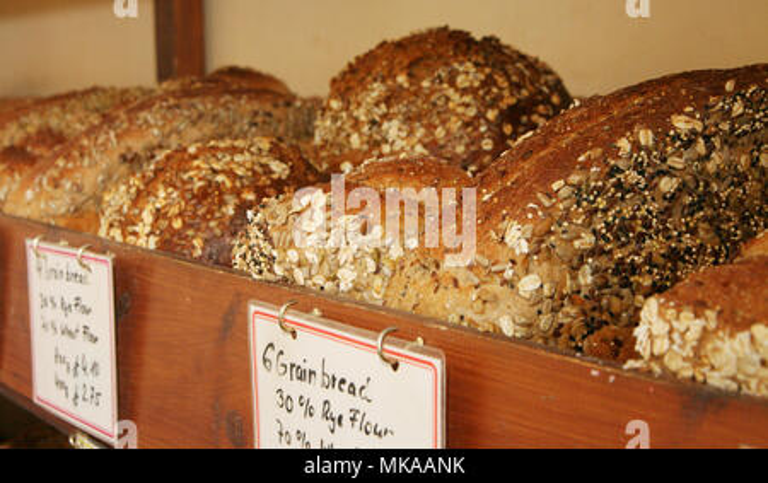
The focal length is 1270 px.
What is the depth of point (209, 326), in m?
0.76
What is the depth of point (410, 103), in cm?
84.9
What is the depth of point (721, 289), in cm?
57.6
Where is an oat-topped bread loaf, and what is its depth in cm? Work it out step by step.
Location: (434, 99)
Edge pixels: (318, 116), (560, 82)
Span in pixels = √((560 − 318)² + (116 − 82)²) = 244 px
Actual span ≈ 16.5 cm
Distance = focal length × actual span ÷ span in pixels = 1270 × 16.5 ÷ 244 = 85.9 cm
